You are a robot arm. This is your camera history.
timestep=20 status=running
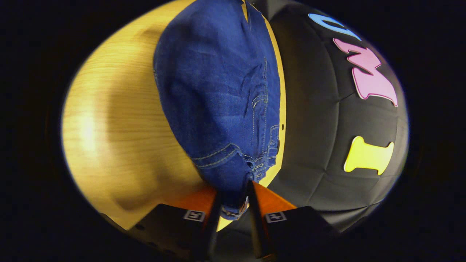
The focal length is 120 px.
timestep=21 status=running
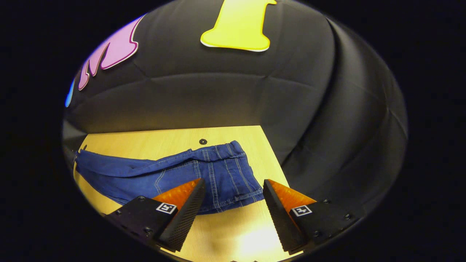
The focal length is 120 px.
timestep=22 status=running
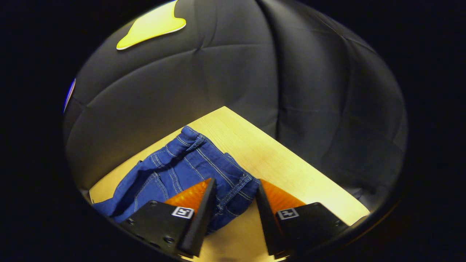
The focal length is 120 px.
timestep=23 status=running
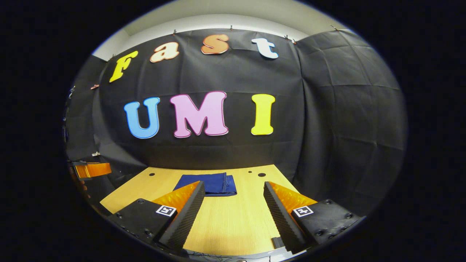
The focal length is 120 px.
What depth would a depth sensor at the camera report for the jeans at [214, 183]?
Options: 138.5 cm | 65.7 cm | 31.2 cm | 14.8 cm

65.7 cm

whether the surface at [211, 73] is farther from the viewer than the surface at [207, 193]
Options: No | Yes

Yes

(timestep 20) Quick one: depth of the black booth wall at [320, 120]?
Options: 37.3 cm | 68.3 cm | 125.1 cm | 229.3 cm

37.3 cm

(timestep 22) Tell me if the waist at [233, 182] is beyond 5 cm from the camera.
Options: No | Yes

Yes

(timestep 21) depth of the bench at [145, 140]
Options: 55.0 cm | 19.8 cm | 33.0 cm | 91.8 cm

33.0 cm

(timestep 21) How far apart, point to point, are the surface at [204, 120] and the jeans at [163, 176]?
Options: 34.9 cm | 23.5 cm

23.5 cm

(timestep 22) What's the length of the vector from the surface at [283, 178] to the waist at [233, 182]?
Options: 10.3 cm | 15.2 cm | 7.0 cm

7.0 cm

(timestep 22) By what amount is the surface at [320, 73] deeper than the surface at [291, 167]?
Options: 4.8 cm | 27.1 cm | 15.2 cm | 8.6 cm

8.6 cm

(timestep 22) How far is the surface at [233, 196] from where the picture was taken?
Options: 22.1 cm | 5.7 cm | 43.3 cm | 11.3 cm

11.3 cm

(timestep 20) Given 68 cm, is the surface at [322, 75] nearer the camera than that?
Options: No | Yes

Yes

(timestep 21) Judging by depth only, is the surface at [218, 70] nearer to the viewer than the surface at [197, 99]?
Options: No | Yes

Yes

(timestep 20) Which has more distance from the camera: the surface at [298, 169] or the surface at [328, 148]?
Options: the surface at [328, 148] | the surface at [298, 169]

the surface at [298, 169]

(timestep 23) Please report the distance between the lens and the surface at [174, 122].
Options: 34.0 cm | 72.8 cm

72.8 cm

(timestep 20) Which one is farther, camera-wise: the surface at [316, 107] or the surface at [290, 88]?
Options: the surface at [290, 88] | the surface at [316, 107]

the surface at [290, 88]

